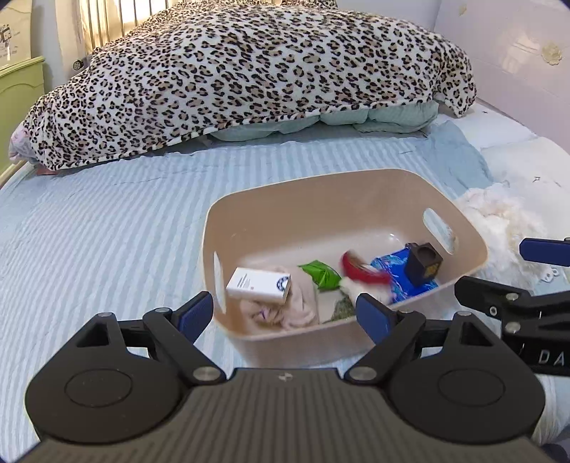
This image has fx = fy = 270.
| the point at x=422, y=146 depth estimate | 0.636 m |
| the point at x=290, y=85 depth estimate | 0.556 m |
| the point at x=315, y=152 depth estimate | 0.608 m |
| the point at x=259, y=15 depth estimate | 0.523 m |
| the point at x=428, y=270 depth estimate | 0.276 m |
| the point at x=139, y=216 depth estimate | 0.452 m |
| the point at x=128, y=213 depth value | 0.459 m |
